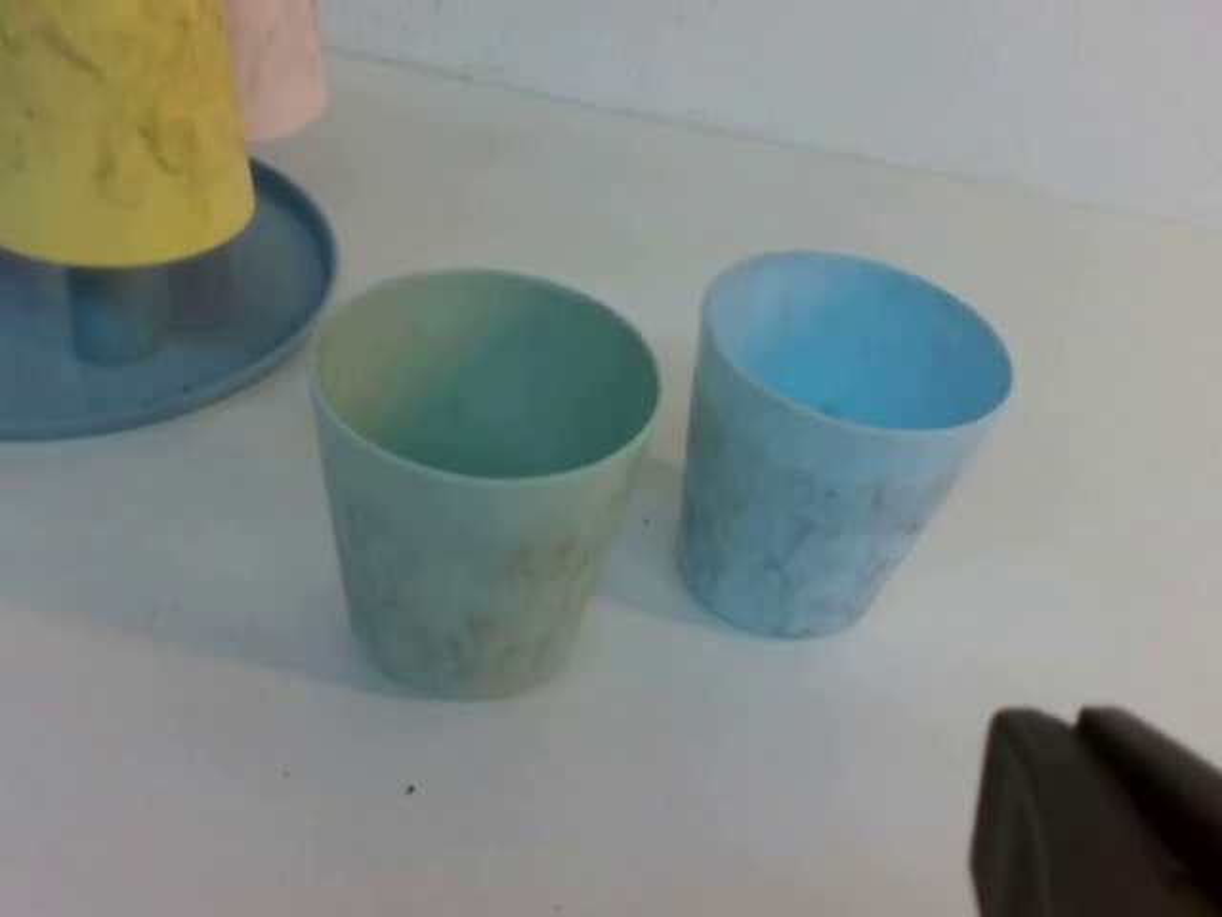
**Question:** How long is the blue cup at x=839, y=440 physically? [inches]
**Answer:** Approximately 4.1 inches.

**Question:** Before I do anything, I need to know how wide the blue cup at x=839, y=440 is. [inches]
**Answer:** Approximately 2.7 inches.

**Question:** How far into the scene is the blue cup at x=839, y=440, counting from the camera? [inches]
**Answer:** Approximately 10.4 inches.

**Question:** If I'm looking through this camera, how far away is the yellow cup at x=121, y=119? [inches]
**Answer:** Approximately 11.3 inches.

